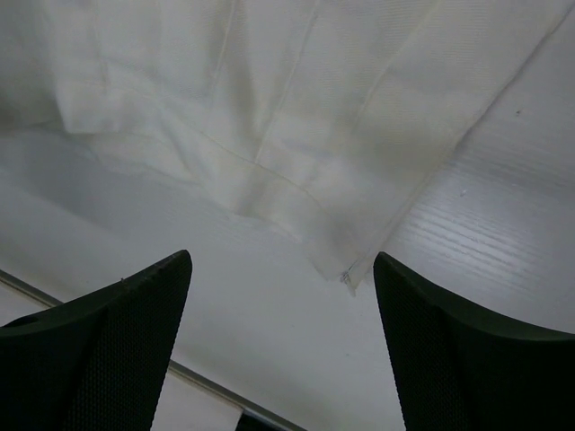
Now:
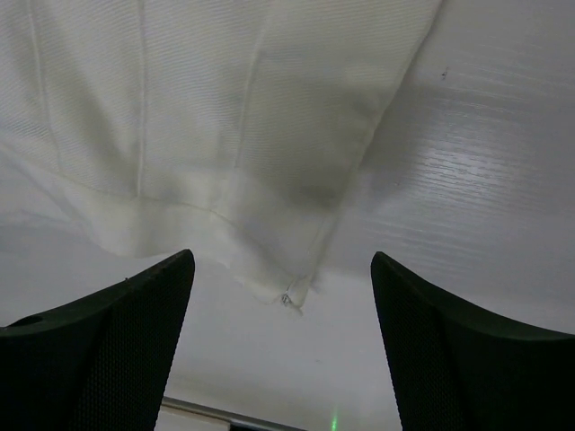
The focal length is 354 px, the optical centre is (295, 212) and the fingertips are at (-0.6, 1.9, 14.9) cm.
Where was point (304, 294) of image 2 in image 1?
[362, 276]
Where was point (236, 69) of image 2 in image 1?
[366, 78]
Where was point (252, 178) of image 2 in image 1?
[348, 166]
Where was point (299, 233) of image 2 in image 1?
[375, 217]
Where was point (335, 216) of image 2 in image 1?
[410, 207]
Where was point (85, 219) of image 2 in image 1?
[209, 174]
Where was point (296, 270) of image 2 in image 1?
[364, 250]
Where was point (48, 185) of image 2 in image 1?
[186, 141]
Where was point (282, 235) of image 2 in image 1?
[359, 216]
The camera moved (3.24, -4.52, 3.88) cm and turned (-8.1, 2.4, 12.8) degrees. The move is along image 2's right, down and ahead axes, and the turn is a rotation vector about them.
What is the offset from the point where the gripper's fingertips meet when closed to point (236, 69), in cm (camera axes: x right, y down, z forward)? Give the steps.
Match in image 1: (366, 78)
Lens distortion: small
Without the rotation = (366, 78) rotated by (8.1, -2.4, -12.8) degrees = (316, 7)
Parallax in x = 316 - 236 = 80 px
Pixels from centre = 316 - 295 = 21 px
Depth = (focal length * move right - pixels from centre * move ahead) / parallax = (354 * 3.24 - 21 * 3.88) / 80 = (1146.96 - 81.48) / 80 = 1065.48 / 80 = 13.3 cm
Right of the camera = (x - centre x) * depth / focal length = (236 - 295) * 13.3 / 354 = -2.2 cm
Down from the camera = (y - centre y) * depth / focal length = (69 - 212) * 13.3 / 354 = -5.4 cm
From the fingertips = (right, down, depth) - fingertips = (-2.2, -5.4, 13.3) - (-0.6, 1.9, 14.9) = (-1.6, -7.3, -1.6) cm
Between the fingers? no
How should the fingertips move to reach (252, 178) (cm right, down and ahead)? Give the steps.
Match in image 1: (348, 166)
Lens distortion: small
Without the rotation = (348, 166) rotated by (8.1, -2.4, -12.8) degrees = (317, 105)
Parallax in y = 105 - 178 = -73 px
Pixels from centre = 105 - 212 = -107 px
Depth = (focal length * move down - pixels from centre * move ahead) / parallax = (354 * (-4.52) - (-107) * 3.88) / (-73) = (-1600.08 - (-415.16)) / (-73) = -1184.92 / (-73) = 16.2 cm
Right of the camera = (x - centre x) * depth / focal length = (252 - 295) * 16.2 / 354 = -2.0 cm
Down from the camera = (y - centre y) * depth / focal length = (178 - 212) * 16.2 / 354 = -1.6 cm
From the fingertips = (right, down, depth) - fingertips = (-2.0, -1.6, 16.2) - (-0.6, 1.9, 14.9) = (-1.4, -3.5, 1.3) cm
Between the fingers? no
